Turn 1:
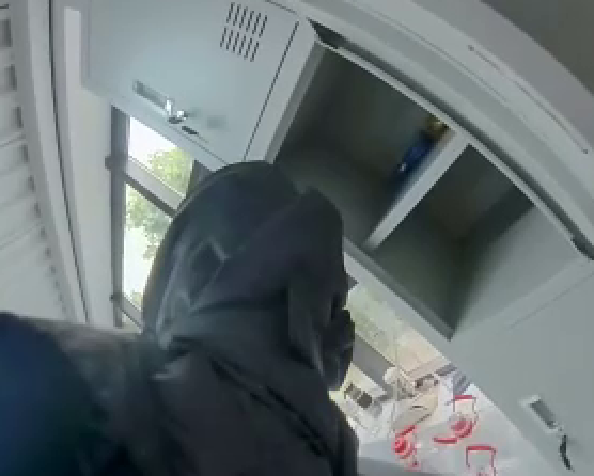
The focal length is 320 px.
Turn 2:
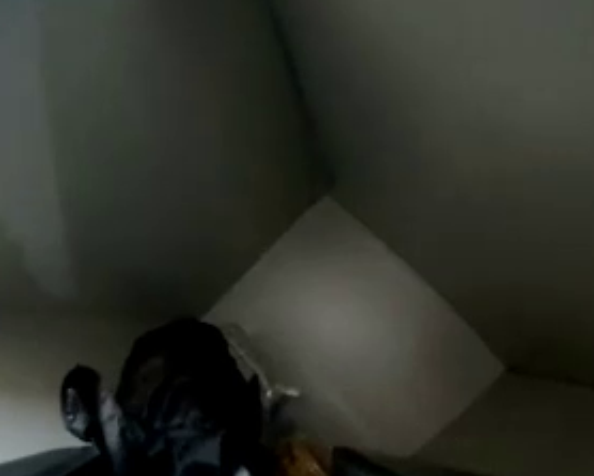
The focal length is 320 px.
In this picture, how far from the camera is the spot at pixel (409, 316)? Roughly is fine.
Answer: Around 34 centimetres.
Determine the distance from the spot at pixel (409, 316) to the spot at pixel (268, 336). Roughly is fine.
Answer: Around 16 centimetres.
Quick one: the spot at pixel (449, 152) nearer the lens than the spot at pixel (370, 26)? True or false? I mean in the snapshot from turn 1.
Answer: False.
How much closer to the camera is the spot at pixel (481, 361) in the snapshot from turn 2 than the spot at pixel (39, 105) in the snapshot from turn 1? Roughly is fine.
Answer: 92 centimetres.
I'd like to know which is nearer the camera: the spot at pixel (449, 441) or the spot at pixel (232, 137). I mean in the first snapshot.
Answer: The spot at pixel (232, 137).
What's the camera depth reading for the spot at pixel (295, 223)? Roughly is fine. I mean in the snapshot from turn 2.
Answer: Around 38 centimetres.
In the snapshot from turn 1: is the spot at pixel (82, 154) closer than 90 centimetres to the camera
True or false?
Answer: False.
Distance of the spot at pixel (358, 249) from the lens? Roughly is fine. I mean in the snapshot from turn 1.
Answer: Around 55 centimetres.
